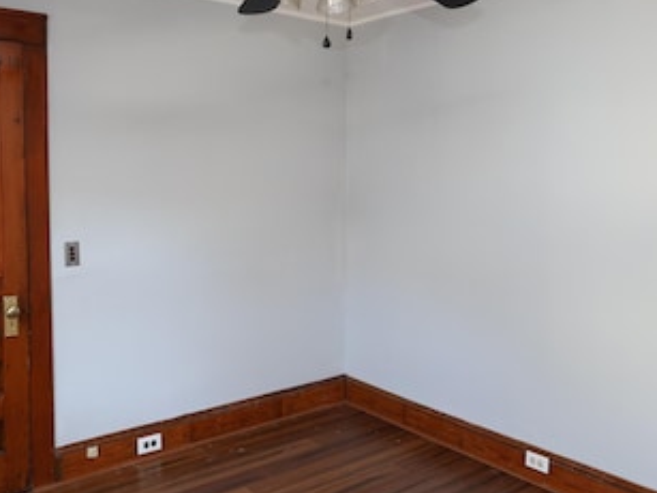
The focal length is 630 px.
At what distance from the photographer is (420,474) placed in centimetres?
321

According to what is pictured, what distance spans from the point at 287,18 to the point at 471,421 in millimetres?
2458

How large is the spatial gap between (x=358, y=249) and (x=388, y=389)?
855mm

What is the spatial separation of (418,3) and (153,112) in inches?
60.7

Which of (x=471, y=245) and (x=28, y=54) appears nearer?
(x=28, y=54)

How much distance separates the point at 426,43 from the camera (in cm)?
340

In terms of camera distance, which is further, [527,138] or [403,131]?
[403,131]

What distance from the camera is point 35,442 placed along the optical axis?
9.58ft

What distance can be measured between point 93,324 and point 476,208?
200 cm

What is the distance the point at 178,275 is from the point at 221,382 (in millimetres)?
679

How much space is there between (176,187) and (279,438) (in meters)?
1.51

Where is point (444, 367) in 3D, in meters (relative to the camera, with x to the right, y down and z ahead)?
(0.62, 0.65, 3.52)

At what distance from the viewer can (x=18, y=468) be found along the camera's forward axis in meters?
2.89

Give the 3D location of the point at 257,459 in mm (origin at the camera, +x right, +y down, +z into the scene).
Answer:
(-373, 1096, 3335)

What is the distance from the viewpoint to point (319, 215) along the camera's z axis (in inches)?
153

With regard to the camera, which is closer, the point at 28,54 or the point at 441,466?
the point at 28,54

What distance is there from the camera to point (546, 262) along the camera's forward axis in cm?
300

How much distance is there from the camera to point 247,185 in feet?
11.6

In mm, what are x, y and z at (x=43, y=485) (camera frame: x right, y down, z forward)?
(-1334, 1108, 2960)

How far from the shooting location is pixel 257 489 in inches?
120

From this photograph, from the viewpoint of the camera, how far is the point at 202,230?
133 inches
